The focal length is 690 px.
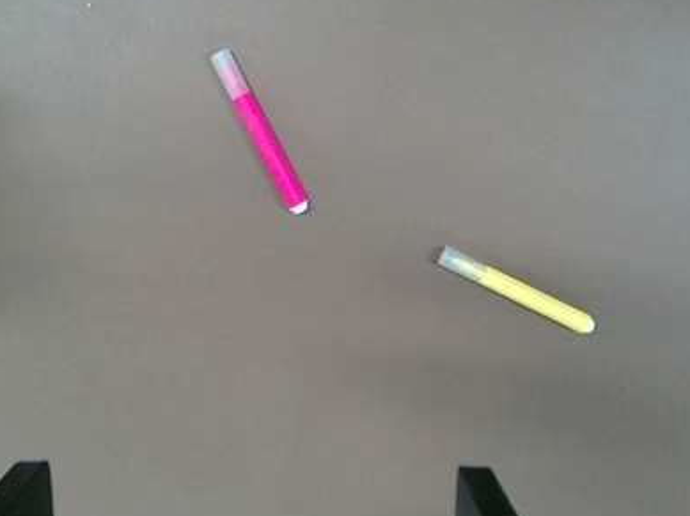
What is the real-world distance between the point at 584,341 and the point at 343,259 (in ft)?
0.667

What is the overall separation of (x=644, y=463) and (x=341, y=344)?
0.890ft

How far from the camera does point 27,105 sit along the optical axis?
0.506 m

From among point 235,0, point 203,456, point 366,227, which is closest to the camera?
point 235,0

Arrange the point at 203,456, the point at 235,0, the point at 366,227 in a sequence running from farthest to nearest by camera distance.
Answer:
the point at 203,456 > the point at 366,227 > the point at 235,0

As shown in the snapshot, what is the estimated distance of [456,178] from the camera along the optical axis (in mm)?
526

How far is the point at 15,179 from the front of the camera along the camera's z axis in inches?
20.42

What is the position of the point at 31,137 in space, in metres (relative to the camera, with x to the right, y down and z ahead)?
(-0.242, -0.093, 0.511)

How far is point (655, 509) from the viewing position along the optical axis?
595 mm

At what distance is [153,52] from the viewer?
0.499 metres

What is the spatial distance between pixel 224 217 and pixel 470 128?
0.199 meters

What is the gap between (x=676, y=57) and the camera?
0.510m

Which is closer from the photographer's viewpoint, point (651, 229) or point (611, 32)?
point (611, 32)

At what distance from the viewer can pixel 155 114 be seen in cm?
51.0

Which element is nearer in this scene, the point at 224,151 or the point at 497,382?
the point at 224,151

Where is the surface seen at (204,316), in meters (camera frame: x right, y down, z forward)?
(-0.113, 0.046, 0.547)

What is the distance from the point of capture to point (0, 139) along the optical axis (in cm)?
51.1

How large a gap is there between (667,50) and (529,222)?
0.159 m

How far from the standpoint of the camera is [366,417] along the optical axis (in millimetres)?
570

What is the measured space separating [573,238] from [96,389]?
0.401m

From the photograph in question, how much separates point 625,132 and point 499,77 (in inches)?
4.10

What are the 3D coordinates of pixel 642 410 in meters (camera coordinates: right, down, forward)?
(0.241, 0.123, 0.573)

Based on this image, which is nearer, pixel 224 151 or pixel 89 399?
pixel 224 151
